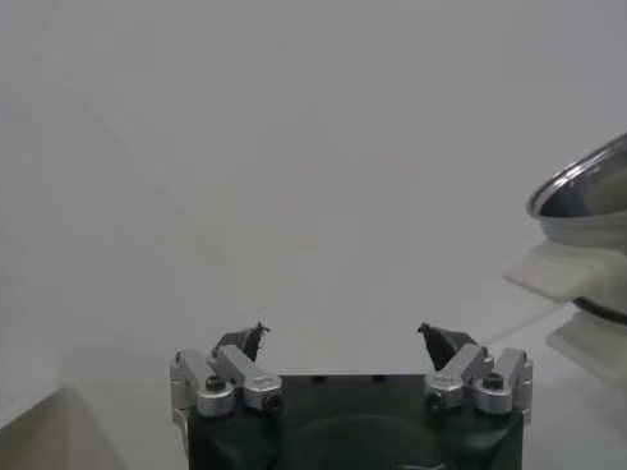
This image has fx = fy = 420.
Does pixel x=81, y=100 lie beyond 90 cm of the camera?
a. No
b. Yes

a.

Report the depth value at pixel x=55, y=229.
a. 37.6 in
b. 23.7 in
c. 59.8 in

b.

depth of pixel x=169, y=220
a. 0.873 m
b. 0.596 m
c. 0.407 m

b.

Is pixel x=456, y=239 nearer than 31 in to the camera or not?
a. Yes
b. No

a.

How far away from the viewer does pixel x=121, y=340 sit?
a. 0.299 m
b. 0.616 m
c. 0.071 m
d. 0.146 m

b.

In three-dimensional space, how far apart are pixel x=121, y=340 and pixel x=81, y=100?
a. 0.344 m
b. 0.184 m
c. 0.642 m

a.

